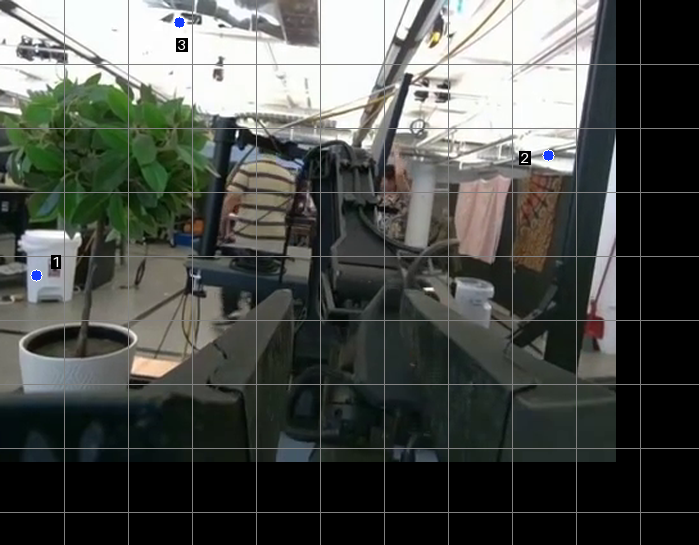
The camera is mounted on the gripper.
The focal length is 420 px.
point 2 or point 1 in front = point 1
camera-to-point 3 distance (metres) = 4.24
